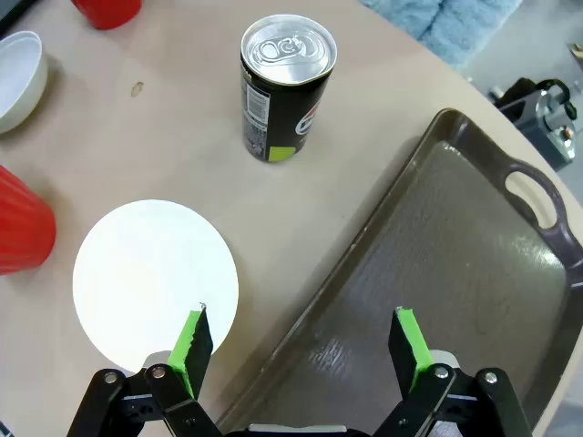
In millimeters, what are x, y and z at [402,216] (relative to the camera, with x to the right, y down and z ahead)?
(90, -8, 270)

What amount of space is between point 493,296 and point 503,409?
0.774 feet

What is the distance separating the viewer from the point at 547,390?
247 mm

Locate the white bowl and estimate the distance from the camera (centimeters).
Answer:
(156,278), 19.8 centimeters

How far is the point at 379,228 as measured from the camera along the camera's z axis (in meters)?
0.265

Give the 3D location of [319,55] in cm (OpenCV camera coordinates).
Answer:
(1.2, -9.0, 16.0)

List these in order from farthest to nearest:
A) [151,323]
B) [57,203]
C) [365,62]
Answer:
[365,62] > [57,203] > [151,323]

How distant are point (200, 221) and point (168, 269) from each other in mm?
37

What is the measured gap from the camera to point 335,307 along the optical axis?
0.250 m

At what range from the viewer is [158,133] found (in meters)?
0.258

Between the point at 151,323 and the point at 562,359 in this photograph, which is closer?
the point at 151,323

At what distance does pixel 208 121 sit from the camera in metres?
0.265

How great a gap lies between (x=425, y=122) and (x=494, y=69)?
1419mm

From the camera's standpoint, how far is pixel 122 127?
0.839 ft

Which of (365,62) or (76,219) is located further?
(365,62)

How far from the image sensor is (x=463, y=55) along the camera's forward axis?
37.0cm

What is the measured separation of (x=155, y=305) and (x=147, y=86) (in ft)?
0.651

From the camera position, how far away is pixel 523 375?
260mm
